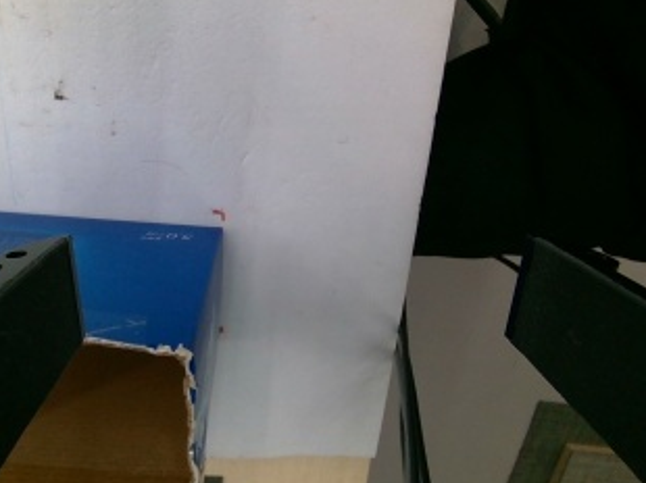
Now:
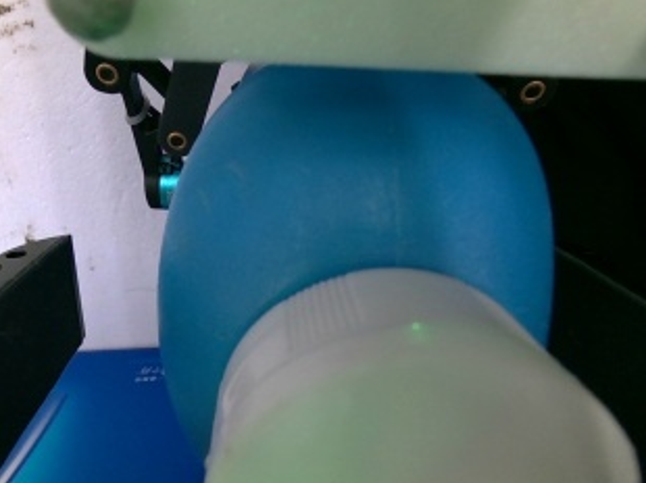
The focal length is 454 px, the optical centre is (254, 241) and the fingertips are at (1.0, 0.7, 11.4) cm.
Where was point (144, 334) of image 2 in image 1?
[153, 208]
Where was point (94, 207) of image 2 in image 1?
[125, 70]
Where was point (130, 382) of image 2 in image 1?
[134, 238]
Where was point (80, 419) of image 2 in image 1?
[85, 253]
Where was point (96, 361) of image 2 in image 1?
[102, 225]
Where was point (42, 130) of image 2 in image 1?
out of view
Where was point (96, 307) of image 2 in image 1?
[110, 175]
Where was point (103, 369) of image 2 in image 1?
[107, 229]
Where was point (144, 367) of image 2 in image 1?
[150, 231]
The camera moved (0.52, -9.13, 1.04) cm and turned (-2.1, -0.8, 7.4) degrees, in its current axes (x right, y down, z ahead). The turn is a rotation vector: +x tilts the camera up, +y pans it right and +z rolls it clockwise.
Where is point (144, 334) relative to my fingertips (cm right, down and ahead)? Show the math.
In image 1: (153, 208)
Lens distortion: small
Without the rotation = (153, 208) rotated by (2.1, 0.8, -7.4) degrees = (155, 204)
Shift in y = 204 - 334 = -130 px
Pixels from centre = 204 - 241 = -37 px
Depth = (focal length * move down - pixels from centre * move ahead) / shift = (454 * (-9.13) - (-37) * 1.04) / (-130) = (-4145.02 - (-38.48)) / (-130) = -4106.54 / (-130) = 31.6 cm
Right of the camera = (x - centre x) * depth / focal length = (144 - 254) * 31.6 / 454 = -7.7 cm
Down from the camera = (y - centre y) * depth / focal length = (334 - 241) * 31.6 / 454 = 6.5 cm
From the fingertips = (right, down, depth) - fingertips = (-7.7, 6.5, 31.6) - (1.0, 0.7, 11.4) = (-8.7, 5.8, 20.2) cm
Would the fingertips close on that exact spot? no
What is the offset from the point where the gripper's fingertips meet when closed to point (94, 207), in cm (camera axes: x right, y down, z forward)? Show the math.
In image 1: (125, 70)
Lens distortion: small
Without the rotation = (125, 70) rotated by (2.1, 0.8, -7.4) degrees = (108, 69)
Shift in y = 69 - 207 = -138 px
Pixels from centre = 69 - 241 = -172 px
Depth = (focal length * move down - pixels from centre * move ahead) / shift = (454 * (-9.13) - (-172) * 1.04) / (-138) = (-4145.02 - (-178.88)) / (-138) = -3966.14 / (-138) = 28.7 cm
Right of the camera = (x - centre x) * depth / focal length = (94 - 254) * 28.7 / 454 = -10.1 cm
Down from the camera = (y - centre y) * depth / focal length = (207 - 241) * 28.7 / 454 = -2.1 cm
From the fingertips = (right, down, depth) - fingertips = (-10.1, -2.1, 28.7) - (1.0, 0.7, 11.4) = (-11.1, -2.8, 17.3) cm
Would the fingertips close on that exact spot? no
